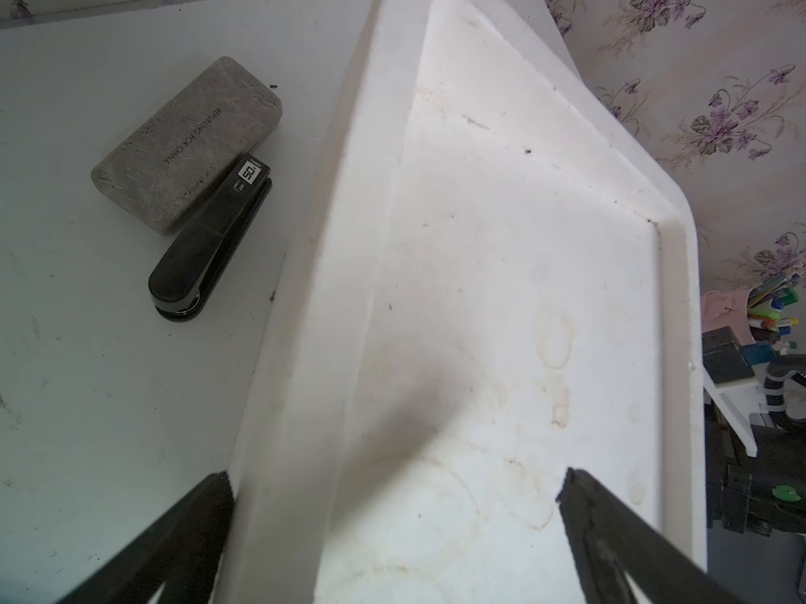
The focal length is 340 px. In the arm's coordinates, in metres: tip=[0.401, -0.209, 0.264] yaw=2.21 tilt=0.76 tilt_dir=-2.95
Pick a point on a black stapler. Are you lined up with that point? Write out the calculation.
Black stapler: at (210, 245)
Where the gripper would land if lowered vertically: (383, 475)
Error right in the picture ≈ -0.081 m
Error up in the picture ≈ 0.122 m
Picture right, in the arm's axes = (cos(yaw), sin(yaw)) = (cos(2.21), sin(2.21)) = (-0.597, 0.803)
Picture up, in the arm's axes = (-sin(yaw), cos(yaw)) = (-0.803, -0.597)
Move = error right * picture right + error up * picture up = -0.081 * (-0.597, 0.803) + 0.122 * (-0.803, -0.597) = (-0.050, -0.138) m
New position = tip + move = (0.401, -0.209) + (-0.050, -0.138) = (0.351, -0.347) m
Length of the move = sqrt((-0.050)^2 + (-0.138)^2) = 0.147 m
Lined up (within 0.02 m)? 0.147 >= 0.02, so no
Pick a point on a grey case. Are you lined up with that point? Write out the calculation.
Grey case: at (185, 147)
Where the gripper would land if lowered vertically: (383, 475)
Error right in the picture ≈ -0.110 m
Error up in the picture ≈ 0.208 m
Picture right, in the arm's axes = (cos(yaw), sin(yaw)) = (cos(2.21), sin(2.21)) = (-0.597, 0.803)
Picture up, in the arm's axes = (-sin(yaw), cos(yaw)) = (-0.803, -0.597)
Move = error right * picture right + error up * picture up = -0.110 * (-0.597, 0.803) + 0.208 * (-0.803, -0.597) = (-0.101, -0.213) m
New position = tip + move = (0.401, -0.209) + (-0.101, -0.213) = (0.300, -0.422) m
Length of the move = sqrt((-0.101)^2 + (-0.213)^2) = 0.236 m
Lined up (within 0.02 m)? 0.236 >= 0.02, so no
